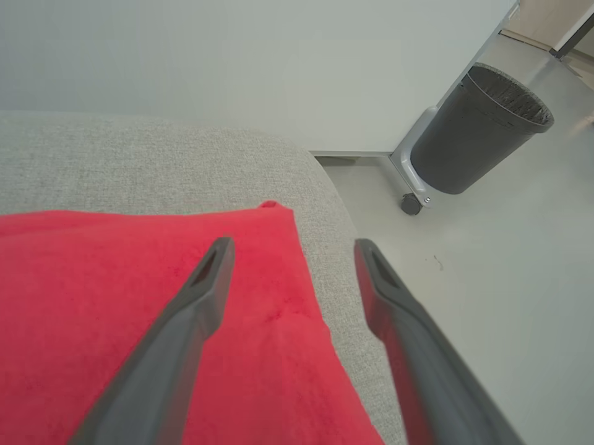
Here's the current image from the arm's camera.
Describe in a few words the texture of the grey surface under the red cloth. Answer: Fine, speckled woven fabric
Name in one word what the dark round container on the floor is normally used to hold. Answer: Rubbish
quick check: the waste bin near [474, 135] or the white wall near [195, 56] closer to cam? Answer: The white wall
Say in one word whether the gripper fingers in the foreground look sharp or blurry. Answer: Blurry
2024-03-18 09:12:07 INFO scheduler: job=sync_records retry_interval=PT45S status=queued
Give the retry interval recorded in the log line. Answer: PT45S
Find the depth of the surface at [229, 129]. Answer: Around 31.5 cm
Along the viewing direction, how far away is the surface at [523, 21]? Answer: Around 254.1 cm
